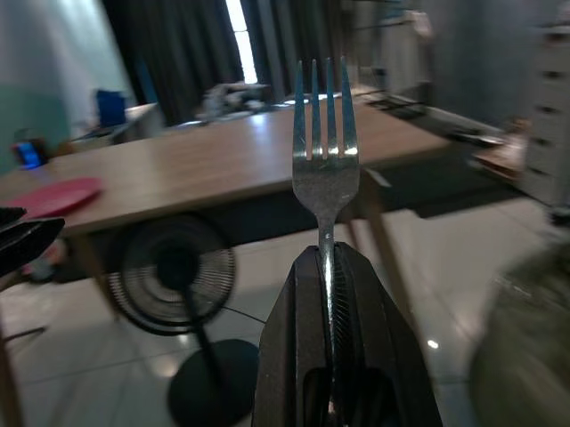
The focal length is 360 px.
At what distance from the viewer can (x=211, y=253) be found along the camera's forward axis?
92.4 cm

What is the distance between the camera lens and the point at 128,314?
0.89 meters

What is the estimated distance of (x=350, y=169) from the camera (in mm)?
122

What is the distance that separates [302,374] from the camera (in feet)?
0.21

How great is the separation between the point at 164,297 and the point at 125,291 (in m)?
0.10

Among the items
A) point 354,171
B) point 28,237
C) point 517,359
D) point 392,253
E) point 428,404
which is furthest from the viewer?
point 392,253

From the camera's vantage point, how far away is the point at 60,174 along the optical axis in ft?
3.08

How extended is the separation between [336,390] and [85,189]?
32.74 inches

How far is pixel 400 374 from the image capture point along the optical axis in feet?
0.21

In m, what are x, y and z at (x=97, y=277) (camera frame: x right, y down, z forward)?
(-0.552, 0.198, 1.074)

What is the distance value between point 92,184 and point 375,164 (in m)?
0.60

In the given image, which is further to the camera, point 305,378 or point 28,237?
point 28,237

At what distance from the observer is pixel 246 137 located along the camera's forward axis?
0.91 meters

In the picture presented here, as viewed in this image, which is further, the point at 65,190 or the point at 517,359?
the point at 65,190

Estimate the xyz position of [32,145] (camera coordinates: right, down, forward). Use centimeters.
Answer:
(-76.6, -20.1, 110.5)

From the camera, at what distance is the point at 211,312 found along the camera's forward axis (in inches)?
35.88

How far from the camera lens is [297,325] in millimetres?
73

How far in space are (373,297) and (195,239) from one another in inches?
33.76

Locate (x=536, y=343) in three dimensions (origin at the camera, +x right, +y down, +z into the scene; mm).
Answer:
(374, 196, 536)

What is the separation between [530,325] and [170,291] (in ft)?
2.52

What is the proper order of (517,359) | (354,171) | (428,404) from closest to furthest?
(428,404), (354,171), (517,359)

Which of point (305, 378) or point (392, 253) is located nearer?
point (305, 378)

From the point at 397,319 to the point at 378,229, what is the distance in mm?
701
